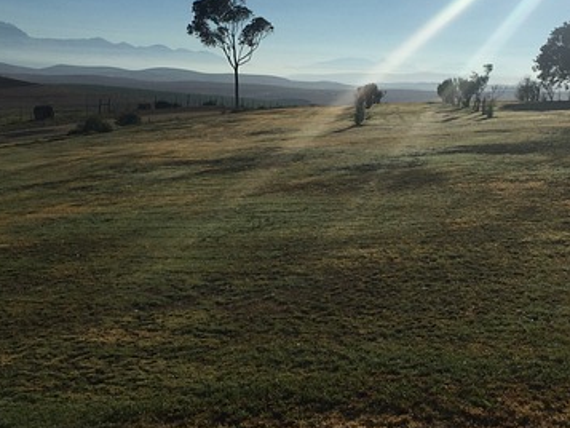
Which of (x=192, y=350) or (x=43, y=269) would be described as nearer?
(x=192, y=350)

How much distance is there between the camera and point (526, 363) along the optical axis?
7374 millimetres

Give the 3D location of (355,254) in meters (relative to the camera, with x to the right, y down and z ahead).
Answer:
(1.39, 0.80, 12.03)

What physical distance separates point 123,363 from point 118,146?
30.5 meters

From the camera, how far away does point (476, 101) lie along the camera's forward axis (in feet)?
190

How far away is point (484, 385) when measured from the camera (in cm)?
701

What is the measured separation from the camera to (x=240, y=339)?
8628 millimetres

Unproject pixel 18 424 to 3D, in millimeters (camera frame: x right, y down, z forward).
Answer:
(-2986, 2340, 6799)

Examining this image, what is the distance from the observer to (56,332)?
919 centimetres

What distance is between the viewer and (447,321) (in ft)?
28.4

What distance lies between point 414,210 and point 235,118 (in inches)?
1613

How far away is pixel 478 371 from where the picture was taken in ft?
24.0

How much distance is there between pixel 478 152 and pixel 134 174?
556 inches

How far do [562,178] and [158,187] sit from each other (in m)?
13.1

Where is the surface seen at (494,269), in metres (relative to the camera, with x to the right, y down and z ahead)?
(3.61, 0.94, 10.52)

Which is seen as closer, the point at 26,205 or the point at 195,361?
the point at 195,361

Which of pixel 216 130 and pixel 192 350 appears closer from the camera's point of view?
pixel 192 350

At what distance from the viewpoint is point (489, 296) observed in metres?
9.41

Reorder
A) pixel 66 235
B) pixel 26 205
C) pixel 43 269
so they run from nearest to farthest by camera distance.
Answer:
pixel 43 269
pixel 66 235
pixel 26 205

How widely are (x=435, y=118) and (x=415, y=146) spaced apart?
742 inches

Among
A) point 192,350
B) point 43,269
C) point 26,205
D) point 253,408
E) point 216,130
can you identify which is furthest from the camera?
point 216,130

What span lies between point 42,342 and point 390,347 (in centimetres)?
502

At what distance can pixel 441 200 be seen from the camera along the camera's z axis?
16.2 metres
